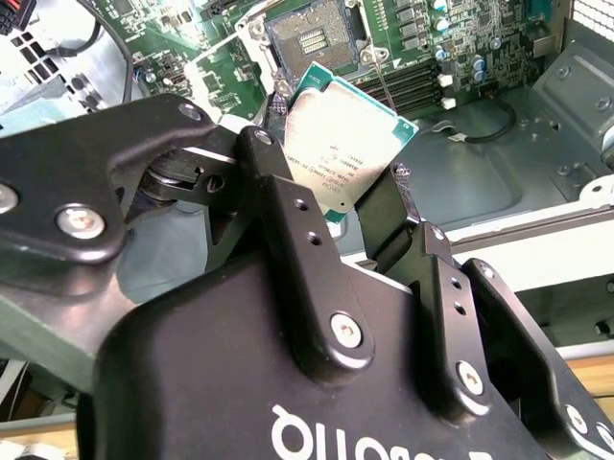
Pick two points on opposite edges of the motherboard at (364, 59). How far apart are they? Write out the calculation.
Actual size ≈ 31.4 cm
Endpoints: (134, 59), (536, 59)
Size in the image = 536 − 134 = 402 px
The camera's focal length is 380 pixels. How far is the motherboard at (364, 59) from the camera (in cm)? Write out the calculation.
Distance = focal length × actual size / size in the image = 380 × 31.4 / 402 = 29.7 cm
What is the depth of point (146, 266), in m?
0.32
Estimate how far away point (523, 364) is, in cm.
10.1
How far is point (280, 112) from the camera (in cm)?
13.5
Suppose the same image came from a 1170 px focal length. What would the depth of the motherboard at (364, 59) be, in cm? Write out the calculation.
Distance = focal length × actual size / size in the image = 1170 × 31.4 / 402 = 91.4 cm
